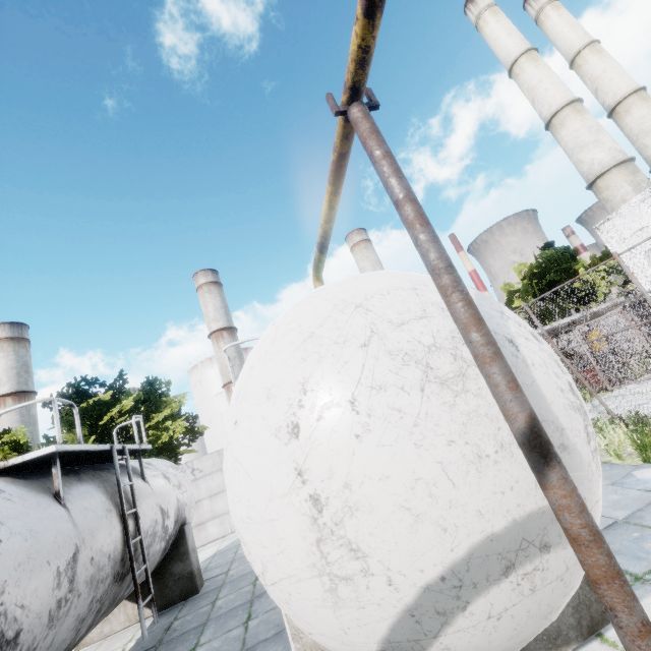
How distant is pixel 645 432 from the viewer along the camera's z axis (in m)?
7.39

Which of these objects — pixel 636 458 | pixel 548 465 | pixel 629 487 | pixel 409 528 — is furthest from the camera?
pixel 636 458

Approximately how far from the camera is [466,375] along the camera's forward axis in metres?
2.01

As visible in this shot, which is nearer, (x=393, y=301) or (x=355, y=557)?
(x=355, y=557)

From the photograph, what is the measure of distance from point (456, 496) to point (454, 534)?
0.20 meters

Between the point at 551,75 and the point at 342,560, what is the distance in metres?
36.3

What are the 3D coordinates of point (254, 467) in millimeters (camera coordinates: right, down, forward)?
(-478, 960, 2203)

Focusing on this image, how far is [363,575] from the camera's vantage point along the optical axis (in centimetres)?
183

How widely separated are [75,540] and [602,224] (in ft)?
85.7

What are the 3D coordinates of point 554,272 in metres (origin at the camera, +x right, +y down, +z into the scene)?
(17.83, -4.15, 25.30)

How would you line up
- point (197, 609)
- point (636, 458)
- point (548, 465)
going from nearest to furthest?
point (548, 465), point (636, 458), point (197, 609)

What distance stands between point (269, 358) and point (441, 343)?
49.9 inches

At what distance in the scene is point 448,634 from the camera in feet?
6.05

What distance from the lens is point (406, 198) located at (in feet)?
5.49

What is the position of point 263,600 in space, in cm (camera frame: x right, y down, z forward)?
(-131, 587, 694)

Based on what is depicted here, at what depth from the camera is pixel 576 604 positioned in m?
3.32

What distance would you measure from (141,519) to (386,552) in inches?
284

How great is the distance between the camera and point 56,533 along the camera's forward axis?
177 inches

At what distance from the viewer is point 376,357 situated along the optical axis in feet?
6.91

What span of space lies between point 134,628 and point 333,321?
35.5 feet

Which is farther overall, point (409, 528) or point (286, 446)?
point (286, 446)

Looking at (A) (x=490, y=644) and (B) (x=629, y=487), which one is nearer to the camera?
(A) (x=490, y=644)

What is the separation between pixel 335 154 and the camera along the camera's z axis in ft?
7.39
